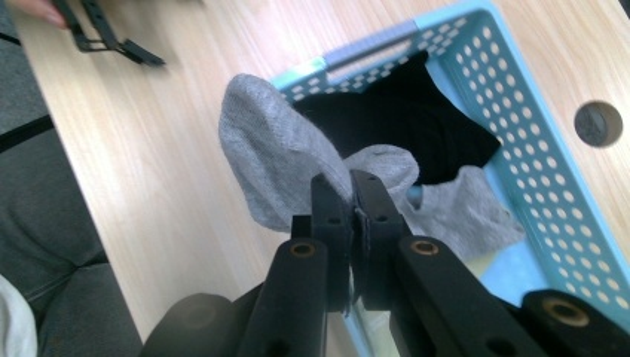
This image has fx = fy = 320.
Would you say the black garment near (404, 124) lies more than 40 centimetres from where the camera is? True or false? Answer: false
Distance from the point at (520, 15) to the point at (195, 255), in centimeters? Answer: 42.3 centimetres
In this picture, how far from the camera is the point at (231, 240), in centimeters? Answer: 32.4 centimetres
